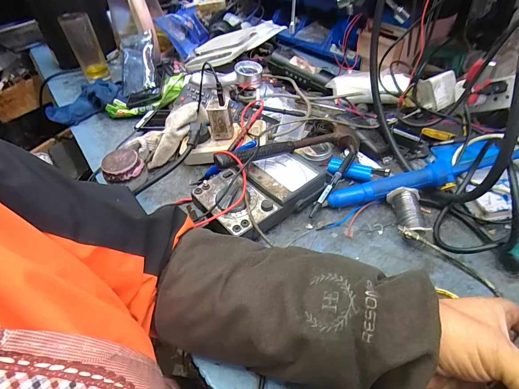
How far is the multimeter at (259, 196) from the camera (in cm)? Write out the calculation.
Endpoints: (207, 227), (313, 164)
Physical size: about 18.0 cm
Apparent size = sqrt((313 - 207)^2 + (227 - 164)^2) = 123 px
Focal length: about 300 px
Depth = focal length * physical size / apparent size = 300 * 18.0 / 123 = 43.9 cm
